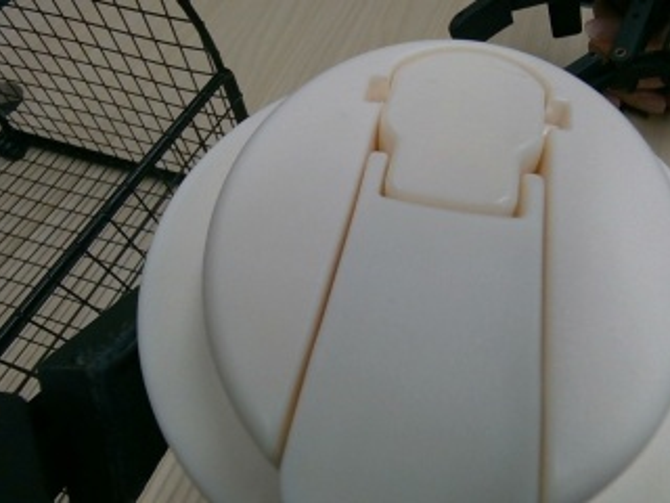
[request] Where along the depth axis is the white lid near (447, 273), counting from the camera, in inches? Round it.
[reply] 2 in
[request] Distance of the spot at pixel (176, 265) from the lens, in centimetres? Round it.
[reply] 7 cm
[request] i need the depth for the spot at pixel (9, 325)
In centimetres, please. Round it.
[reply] 14 cm
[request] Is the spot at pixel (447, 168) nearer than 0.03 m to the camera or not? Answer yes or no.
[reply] no
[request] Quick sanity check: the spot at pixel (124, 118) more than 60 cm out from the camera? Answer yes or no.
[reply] no
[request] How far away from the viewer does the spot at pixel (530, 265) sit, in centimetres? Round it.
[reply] 6 cm
